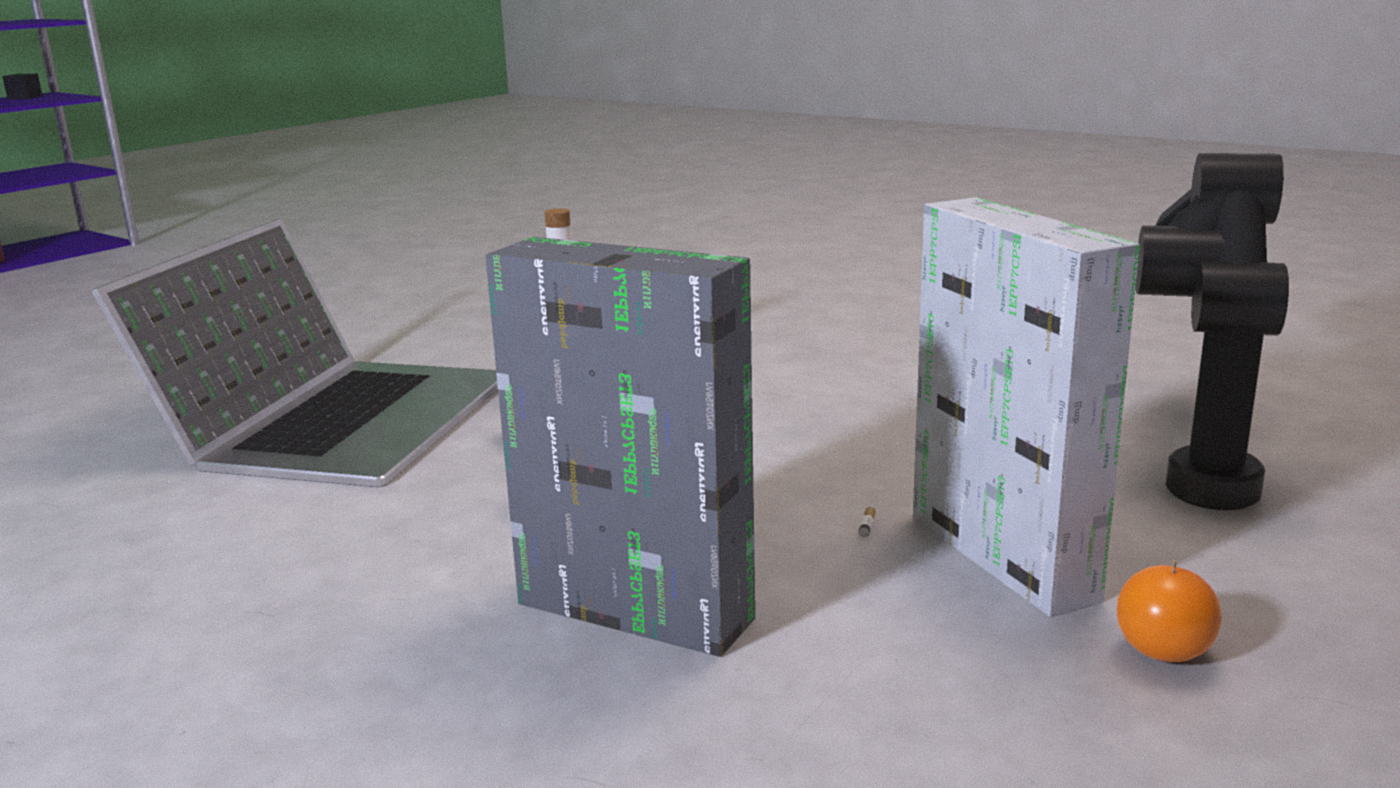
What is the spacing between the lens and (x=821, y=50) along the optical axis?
373.9cm

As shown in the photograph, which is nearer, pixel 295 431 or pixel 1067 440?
pixel 1067 440

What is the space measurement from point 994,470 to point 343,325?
1128 mm

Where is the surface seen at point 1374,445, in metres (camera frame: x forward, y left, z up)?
(1.283, -0.721, -0.055)

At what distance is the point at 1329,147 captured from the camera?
9.701ft

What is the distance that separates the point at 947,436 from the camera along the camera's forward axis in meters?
1.07

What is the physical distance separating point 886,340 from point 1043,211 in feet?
2.96

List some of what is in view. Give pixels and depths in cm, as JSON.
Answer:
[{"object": "battery", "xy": [867, 521], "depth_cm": 112.8}, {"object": "laptop", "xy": [275, 369], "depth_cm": 146.5}]

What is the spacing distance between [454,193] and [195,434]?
1529mm

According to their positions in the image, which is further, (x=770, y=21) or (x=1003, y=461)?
(x=770, y=21)

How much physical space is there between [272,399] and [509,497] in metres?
0.58

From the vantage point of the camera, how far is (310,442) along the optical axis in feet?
4.41

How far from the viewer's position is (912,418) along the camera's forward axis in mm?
1393

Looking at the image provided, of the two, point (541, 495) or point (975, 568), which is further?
point (975, 568)

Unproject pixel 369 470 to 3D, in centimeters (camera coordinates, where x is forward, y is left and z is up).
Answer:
(126.9, 35.0, -8.1)

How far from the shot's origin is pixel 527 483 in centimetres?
97.4

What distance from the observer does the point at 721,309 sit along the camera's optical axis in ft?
2.80

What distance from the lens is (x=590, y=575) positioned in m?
0.97
